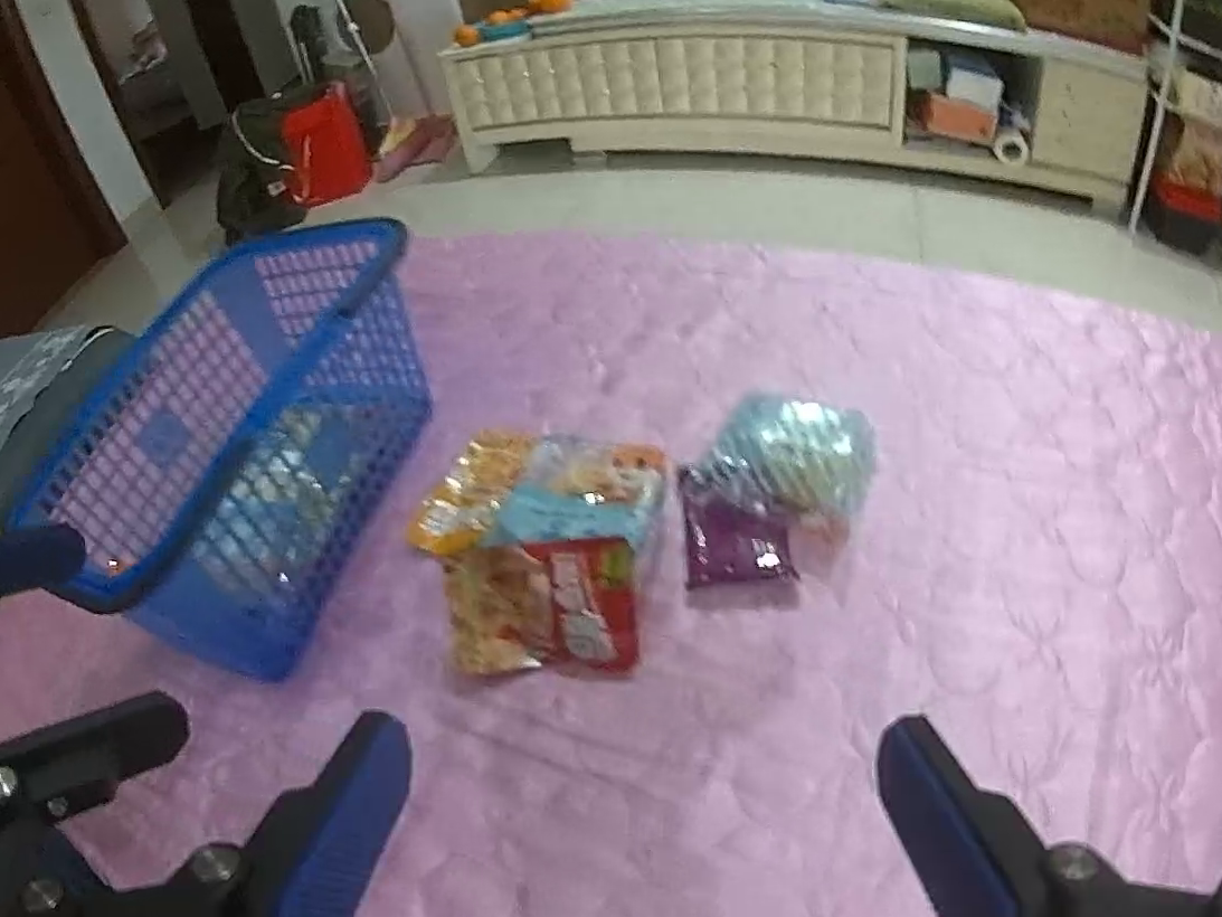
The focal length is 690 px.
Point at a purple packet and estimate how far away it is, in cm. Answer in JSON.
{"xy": [736, 546], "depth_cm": 32.8}
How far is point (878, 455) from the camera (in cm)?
36.0
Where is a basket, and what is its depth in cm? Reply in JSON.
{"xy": [220, 475], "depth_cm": 24.1}
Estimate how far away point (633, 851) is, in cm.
25.7
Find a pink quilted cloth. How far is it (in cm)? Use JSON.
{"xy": [1145, 560], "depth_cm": 29.4}
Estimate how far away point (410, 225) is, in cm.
154.3
